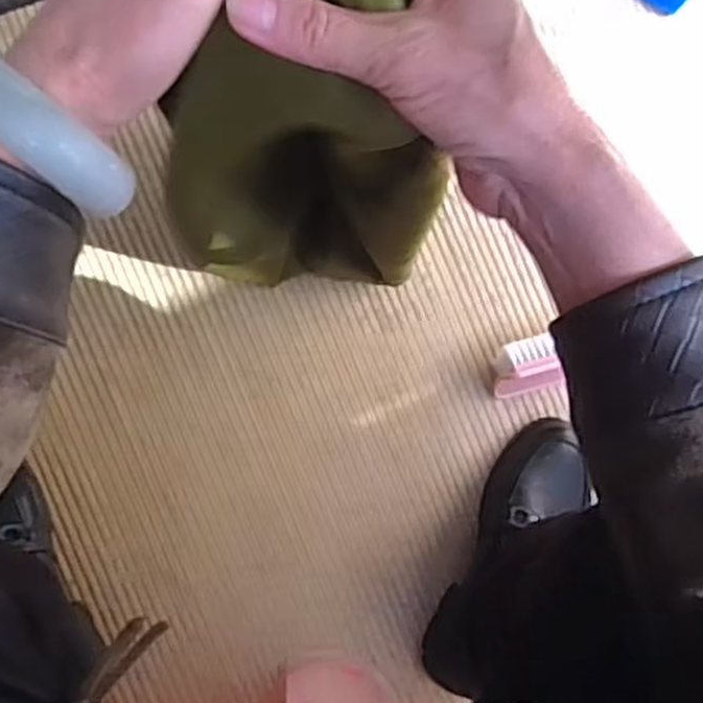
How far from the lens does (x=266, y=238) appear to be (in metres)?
0.53

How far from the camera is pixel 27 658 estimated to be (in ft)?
1.20

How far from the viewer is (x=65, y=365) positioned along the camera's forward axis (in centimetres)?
64.8

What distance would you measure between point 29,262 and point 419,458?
0.51 meters

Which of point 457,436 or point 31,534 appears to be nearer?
point 31,534

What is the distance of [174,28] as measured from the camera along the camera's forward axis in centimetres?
22.1

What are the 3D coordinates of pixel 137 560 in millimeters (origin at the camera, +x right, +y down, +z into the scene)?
(-178, 173, 670)

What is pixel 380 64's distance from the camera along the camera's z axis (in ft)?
0.81

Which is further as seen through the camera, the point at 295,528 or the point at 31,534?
the point at 295,528

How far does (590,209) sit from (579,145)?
2.0cm

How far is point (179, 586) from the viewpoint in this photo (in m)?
0.68

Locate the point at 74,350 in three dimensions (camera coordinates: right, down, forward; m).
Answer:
(-0.226, -0.001, 0.651)

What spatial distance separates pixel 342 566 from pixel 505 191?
49.8 centimetres

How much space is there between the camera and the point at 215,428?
682mm

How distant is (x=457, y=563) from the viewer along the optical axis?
0.71 metres

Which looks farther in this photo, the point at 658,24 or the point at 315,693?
the point at 658,24

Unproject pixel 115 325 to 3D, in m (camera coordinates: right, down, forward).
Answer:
(-0.197, -0.022, 0.663)

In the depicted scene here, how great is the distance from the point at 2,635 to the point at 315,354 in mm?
381

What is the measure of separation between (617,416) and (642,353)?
0.083ft

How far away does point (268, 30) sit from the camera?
0.25 m

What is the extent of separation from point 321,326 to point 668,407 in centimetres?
46.2
